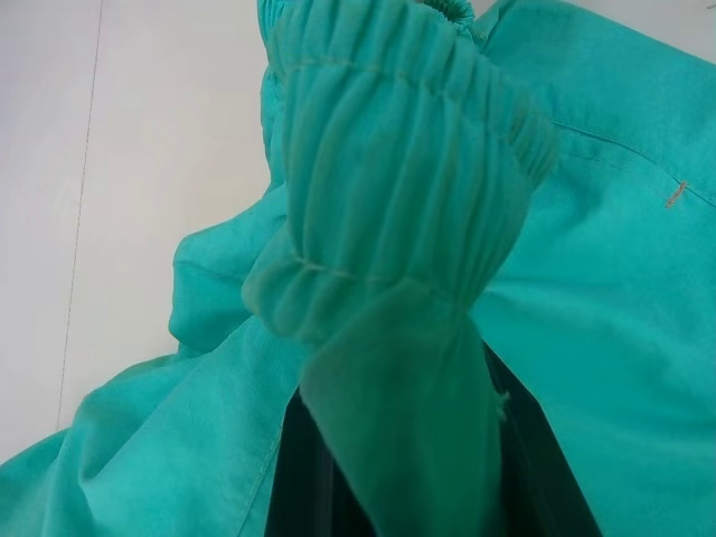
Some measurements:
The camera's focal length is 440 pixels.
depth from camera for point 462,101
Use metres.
Roughly 0.065 m from the viewpoint.
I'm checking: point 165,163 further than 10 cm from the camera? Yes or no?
yes
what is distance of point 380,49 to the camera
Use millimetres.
Point 380,49 sits about 62 mm away.
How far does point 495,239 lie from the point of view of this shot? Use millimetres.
I'd say 68 mm.
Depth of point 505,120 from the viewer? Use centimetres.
It's 6.8 cm away.
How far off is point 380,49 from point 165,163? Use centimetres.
Close to 23.3 cm.
